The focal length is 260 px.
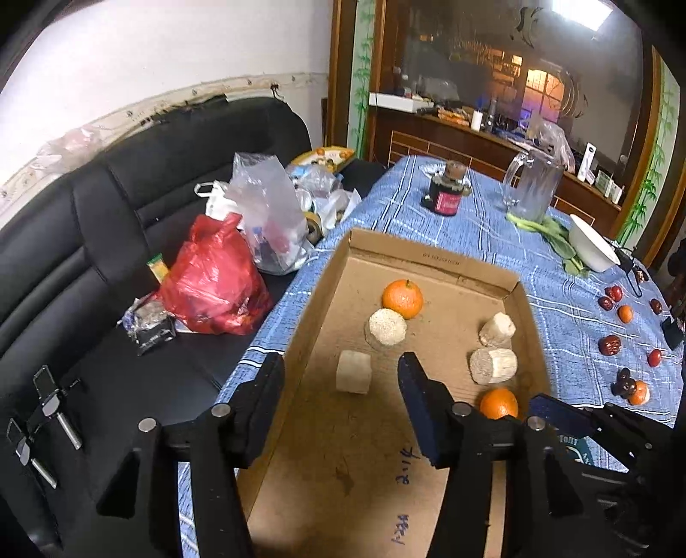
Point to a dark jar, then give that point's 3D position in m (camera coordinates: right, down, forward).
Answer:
(446,193), at (0.167, -0.152, 0.379)

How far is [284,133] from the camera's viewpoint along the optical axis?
1.00 meters

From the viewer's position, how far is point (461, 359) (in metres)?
0.21

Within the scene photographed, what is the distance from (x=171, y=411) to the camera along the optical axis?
17.48 inches

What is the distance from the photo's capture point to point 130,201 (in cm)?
58.4

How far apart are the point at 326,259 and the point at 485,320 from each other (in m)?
0.19

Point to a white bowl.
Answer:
(594, 243)

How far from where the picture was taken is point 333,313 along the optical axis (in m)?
0.23

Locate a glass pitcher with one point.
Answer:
(536,185)

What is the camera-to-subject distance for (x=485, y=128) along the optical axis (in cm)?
84.5

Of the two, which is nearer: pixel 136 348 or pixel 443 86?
pixel 136 348

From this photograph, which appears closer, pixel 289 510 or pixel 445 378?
pixel 289 510

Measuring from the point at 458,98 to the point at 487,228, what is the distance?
3.230ft

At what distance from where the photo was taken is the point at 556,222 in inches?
17.24

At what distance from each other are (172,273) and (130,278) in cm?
30.4

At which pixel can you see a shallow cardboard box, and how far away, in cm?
(429, 253), 26.5 cm

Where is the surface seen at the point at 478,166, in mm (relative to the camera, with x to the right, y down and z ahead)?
(547, -491, 871)

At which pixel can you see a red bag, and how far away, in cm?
[215,279], 52.2 cm

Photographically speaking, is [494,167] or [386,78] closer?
[494,167]

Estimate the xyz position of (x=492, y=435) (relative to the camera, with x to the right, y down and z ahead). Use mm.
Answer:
(46, 44, 62)

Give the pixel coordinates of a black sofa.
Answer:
(107, 241)

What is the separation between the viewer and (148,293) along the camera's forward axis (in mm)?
655

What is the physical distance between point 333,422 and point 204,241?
0.49 meters
